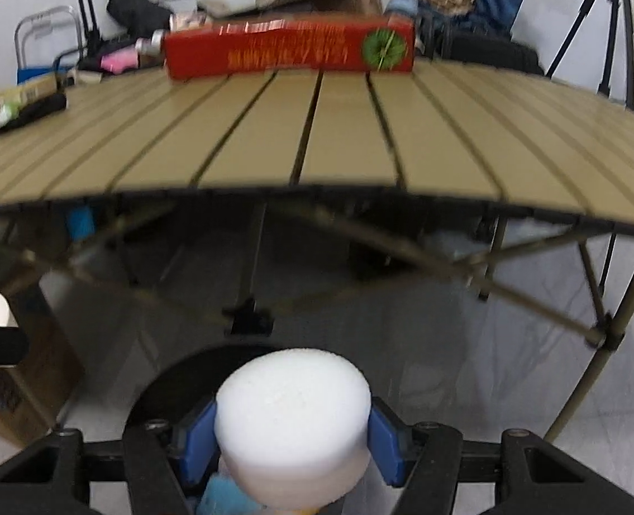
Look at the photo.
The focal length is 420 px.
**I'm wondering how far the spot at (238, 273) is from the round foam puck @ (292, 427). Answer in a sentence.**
The 3D distance between the round foam puck @ (292, 427) and the spot at (238, 273) comes to 88.5 centimetres.

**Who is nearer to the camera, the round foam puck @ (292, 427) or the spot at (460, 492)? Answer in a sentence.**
Checking the round foam puck @ (292, 427) against the spot at (460, 492), the one with less depth is the round foam puck @ (292, 427).

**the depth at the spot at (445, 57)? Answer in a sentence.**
In this image, the depth of the spot at (445, 57) is roughly 64.1 centimetres.

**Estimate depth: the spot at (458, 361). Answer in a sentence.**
Looking through the camera, the spot at (458, 361) is about 74.7 centimetres away.

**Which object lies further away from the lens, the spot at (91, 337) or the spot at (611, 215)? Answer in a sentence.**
For the spot at (91, 337) versus the spot at (611, 215), the deeper object is the spot at (91, 337).

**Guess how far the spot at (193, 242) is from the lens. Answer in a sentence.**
Looking through the camera, the spot at (193, 242) is about 109.6 centimetres away.

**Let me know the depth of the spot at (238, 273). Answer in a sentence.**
The spot at (238, 273) appears at a camera distance of 97.7 centimetres.

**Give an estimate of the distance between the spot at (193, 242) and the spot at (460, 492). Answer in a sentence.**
The direct distance between the spot at (193, 242) and the spot at (460, 492) works out to 88.7 centimetres.

